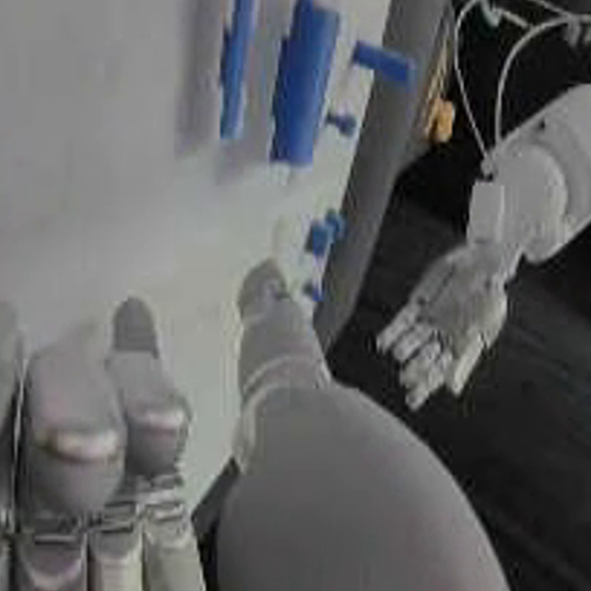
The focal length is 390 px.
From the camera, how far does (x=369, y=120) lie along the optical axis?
16.22 inches

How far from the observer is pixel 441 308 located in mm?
453

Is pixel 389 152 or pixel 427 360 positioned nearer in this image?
pixel 427 360

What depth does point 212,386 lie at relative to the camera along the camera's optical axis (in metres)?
0.259

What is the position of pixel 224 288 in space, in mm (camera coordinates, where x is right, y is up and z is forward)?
(-41, 4, 225)

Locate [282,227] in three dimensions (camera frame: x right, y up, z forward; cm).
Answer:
(-0.9, 3.9, 28.0)

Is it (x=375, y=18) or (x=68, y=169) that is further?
(x=375, y=18)

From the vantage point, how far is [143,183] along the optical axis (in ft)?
0.445

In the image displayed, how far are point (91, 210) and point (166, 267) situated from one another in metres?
0.052

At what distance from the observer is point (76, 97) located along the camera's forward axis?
9.7cm

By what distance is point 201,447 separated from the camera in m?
0.283

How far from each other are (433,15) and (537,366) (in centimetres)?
164.6

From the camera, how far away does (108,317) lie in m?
0.139

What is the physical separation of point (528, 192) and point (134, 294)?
416 mm

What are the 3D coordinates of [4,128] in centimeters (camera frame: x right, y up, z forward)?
(-6.9, 3.8, 7.8)

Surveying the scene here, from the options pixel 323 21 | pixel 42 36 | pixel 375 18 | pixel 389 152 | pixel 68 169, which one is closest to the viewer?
pixel 42 36

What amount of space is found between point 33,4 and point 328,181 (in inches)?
11.16

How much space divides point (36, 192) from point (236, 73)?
81mm

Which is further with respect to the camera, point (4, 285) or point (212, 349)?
point (212, 349)

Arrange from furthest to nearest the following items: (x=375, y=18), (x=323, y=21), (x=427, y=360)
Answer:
(x=427, y=360) > (x=375, y=18) > (x=323, y=21)

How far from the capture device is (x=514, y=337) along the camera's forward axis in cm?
189.5

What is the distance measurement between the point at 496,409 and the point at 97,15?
5.582ft

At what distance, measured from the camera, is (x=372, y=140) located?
1.491ft
